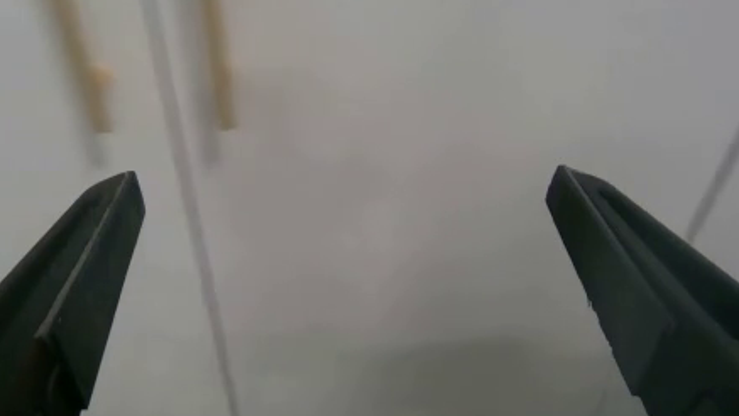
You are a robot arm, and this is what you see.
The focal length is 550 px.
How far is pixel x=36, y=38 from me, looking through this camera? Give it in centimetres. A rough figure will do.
about 30 centimetres
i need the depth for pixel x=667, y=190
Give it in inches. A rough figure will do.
about 17 inches
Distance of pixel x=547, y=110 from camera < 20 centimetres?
no
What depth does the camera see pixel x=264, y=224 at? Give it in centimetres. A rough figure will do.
about 42 centimetres
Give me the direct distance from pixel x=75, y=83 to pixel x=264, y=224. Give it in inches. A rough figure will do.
about 7 inches
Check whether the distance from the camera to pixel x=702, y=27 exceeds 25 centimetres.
yes
